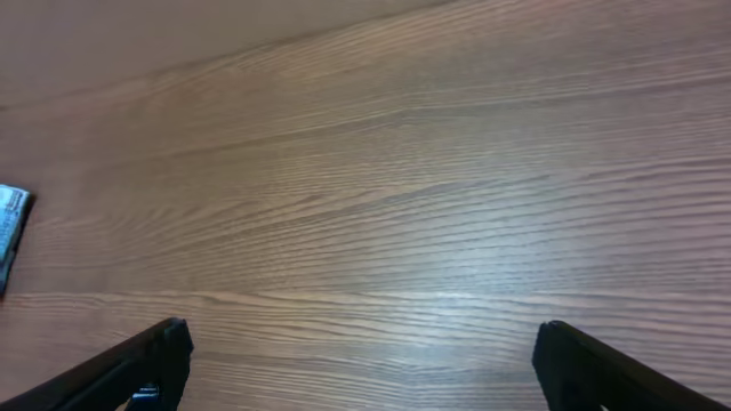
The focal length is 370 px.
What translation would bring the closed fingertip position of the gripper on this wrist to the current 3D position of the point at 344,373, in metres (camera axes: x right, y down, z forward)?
(-0.019, 0.148, 0.302)

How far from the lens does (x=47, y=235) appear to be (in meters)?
0.613

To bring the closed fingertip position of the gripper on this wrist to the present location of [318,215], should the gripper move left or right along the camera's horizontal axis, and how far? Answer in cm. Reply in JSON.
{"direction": "left", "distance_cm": 5.5}

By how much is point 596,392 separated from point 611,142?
1.261ft

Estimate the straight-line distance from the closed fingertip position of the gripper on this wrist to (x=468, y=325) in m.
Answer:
0.309

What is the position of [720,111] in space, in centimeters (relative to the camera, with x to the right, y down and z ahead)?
(34.5, -8.9, 35.4)

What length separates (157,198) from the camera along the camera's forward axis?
55.8 centimetres

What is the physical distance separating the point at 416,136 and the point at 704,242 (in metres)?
0.294

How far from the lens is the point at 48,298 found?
571 mm

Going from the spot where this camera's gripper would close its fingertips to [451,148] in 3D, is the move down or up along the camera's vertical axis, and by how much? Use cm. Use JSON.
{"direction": "up", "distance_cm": 9.9}

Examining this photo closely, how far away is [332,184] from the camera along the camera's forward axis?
0.468m

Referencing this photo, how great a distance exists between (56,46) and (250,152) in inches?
18.38

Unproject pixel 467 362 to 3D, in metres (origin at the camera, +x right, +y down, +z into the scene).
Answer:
(0.103, 0.156, 0.362)

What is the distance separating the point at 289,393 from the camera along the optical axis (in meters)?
0.409

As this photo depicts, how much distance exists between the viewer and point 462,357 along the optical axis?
36.5cm

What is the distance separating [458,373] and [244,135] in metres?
0.415

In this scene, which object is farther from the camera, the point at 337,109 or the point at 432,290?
the point at 337,109

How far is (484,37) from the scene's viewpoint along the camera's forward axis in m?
0.459

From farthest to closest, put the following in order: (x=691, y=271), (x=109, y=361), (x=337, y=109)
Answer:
1. (x=337, y=109)
2. (x=691, y=271)
3. (x=109, y=361)

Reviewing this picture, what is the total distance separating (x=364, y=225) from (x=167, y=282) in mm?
291

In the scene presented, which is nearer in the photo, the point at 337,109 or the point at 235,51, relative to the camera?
the point at 337,109

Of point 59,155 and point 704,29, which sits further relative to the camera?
point 59,155

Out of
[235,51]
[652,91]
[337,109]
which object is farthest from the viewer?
[235,51]

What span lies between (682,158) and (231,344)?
523 mm

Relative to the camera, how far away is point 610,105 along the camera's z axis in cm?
38.8

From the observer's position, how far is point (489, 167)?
1.346 ft

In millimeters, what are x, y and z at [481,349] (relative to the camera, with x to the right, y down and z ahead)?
(117, 143, 361)
